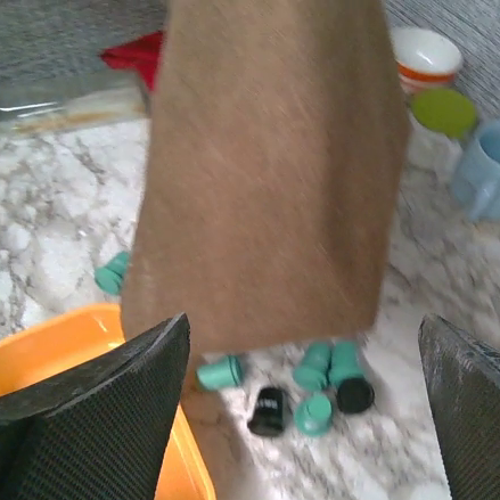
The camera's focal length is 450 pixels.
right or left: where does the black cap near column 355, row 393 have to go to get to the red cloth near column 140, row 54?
Left
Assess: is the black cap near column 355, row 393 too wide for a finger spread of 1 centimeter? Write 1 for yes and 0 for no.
1
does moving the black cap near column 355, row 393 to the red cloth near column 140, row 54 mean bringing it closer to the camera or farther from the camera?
Farther
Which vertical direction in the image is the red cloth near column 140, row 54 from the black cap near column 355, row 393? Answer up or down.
Up
